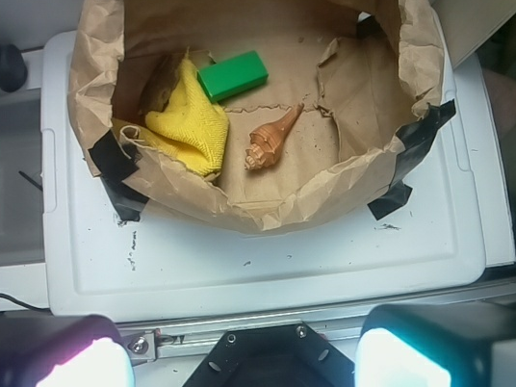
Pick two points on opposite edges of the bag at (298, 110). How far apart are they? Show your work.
Actual size ≈ 22.8 cm
Edge pixels: (69, 110), (453, 110)
Apparent size = 453 - 69 = 384 px
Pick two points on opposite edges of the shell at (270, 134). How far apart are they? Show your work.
Actual size ≈ 2.7 cm
Edge pixels: (257, 128), (284, 141)
Apparent size = sqrt((284 - 257)^2 + (141 - 128)^2) = 30 px
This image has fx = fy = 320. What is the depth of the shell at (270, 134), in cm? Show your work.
Distance from the camera = focal length * actual size / apparent size = 320 * 2.7 / 30 = 28.8 cm
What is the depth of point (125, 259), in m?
0.291
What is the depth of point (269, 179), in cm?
29.8
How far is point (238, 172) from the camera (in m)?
0.298
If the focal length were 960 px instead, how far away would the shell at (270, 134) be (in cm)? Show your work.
Distance from the camera = focal length * actual size / apparent size = 960 * 2.7 / 30 = 86.4 cm
